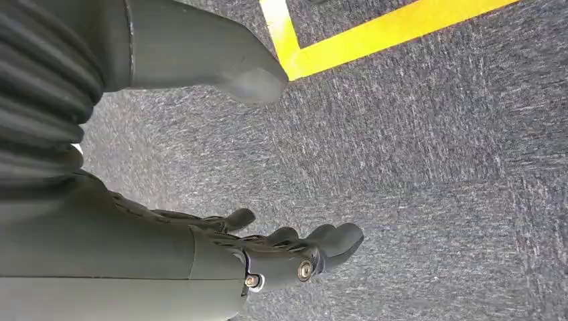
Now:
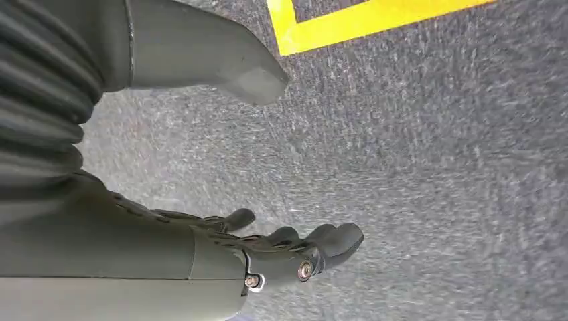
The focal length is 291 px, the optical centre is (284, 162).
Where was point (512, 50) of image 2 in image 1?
[520, 55]
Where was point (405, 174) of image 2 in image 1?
[424, 190]
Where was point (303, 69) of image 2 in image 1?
[309, 93]
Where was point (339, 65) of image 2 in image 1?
[345, 86]
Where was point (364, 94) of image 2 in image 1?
[373, 112]
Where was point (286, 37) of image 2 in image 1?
[291, 64]
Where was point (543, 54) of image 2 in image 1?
[554, 56]
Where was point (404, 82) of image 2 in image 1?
[413, 96]
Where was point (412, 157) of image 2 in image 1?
[429, 172]
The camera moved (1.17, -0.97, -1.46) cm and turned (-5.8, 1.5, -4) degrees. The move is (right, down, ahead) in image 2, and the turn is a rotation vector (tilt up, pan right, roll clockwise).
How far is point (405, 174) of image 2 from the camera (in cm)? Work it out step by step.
Match in image 1: (424, 190)
Lens distortion: small
Without the rotation = (424, 190) rotated by (5.8, -1.5, 4) degrees = (413, 170)
Parallax in x = 413 - 405 = 8 px, too small to triangulate
Depth ~ 67.4 cm
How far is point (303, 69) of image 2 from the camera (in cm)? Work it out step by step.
Match in image 1: (309, 93)
Lens distortion: small
Without the rotation = (309, 93) rotated by (5.8, -1.5, 4) degrees = (308, 63)
Parallax in y = 63 - 69 = -6 px, too small to triangulate
Depth ~ 68.6 cm
